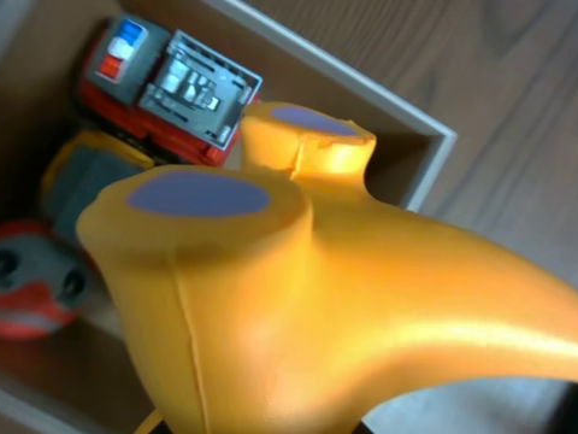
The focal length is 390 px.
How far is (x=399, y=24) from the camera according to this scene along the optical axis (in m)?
0.273

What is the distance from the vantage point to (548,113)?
0.289 metres

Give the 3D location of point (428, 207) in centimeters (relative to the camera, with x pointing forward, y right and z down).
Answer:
(27.7, 9.5, -0.6)

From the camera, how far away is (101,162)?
17.1cm

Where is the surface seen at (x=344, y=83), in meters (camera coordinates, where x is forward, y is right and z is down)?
(0.167, 0.023, -0.056)

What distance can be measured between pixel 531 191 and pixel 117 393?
0.967 ft

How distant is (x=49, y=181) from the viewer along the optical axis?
189 millimetres

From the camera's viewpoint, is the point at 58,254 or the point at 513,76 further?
the point at 513,76

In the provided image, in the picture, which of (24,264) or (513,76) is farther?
(513,76)

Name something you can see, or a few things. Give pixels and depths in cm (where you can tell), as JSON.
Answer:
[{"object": "round red toy", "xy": [16, 287], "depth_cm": 16.4}, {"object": "yellow toy", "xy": [328, 315]}, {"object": "red-and-blue toy vehicle", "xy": [165, 89], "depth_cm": 17.3}]

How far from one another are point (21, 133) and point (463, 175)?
274 millimetres

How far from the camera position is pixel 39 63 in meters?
0.176

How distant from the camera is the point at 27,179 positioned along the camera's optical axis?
221mm

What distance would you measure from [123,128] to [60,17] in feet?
0.193

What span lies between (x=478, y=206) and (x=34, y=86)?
0.923 ft

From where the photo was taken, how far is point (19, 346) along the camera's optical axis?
175mm

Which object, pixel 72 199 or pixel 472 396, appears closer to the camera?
pixel 72 199

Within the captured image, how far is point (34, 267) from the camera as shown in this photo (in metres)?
0.168
